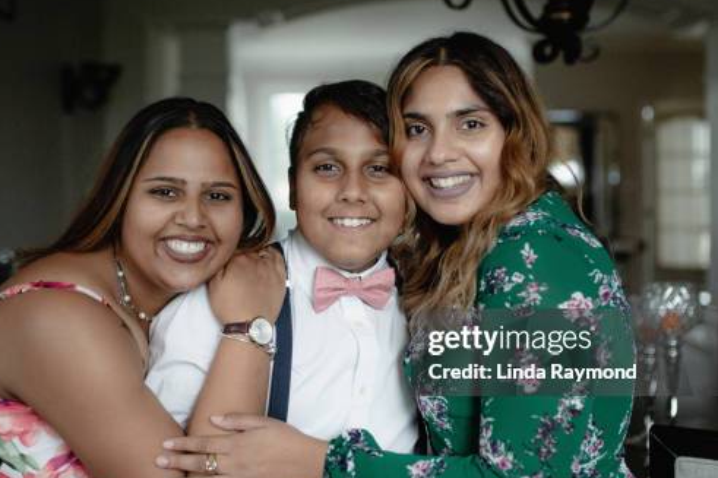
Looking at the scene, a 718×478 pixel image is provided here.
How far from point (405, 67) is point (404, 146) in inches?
4.8

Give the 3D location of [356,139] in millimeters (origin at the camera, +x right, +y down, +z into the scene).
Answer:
(-5, -162, 1335)

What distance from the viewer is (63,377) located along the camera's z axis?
114cm

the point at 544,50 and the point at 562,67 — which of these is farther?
the point at 562,67

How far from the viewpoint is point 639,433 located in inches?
80.1

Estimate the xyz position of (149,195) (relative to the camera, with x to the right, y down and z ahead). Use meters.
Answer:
(-0.34, -0.07, 1.31)

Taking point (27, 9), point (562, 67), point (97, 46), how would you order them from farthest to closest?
point (562, 67) → point (97, 46) → point (27, 9)

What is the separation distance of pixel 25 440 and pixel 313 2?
3.77 metres

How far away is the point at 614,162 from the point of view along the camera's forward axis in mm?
9136

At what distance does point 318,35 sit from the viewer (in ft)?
27.3

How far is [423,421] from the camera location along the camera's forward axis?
4.28 feet

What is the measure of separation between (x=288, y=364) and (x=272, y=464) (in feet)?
0.58

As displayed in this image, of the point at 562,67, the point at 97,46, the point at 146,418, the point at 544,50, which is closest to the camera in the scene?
the point at 146,418

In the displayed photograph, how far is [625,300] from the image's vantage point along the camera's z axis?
3.85 feet

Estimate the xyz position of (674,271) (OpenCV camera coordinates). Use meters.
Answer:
(3.46, 0.35, 9.07)

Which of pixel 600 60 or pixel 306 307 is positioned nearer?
pixel 306 307

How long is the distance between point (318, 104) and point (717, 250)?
4.07 metres

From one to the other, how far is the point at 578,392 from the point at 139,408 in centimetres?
60

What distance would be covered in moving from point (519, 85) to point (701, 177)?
8345mm

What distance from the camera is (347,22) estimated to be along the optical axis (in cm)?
763

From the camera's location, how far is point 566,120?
9.17 m

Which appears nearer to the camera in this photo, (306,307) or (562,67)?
(306,307)

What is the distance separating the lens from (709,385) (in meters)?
2.74
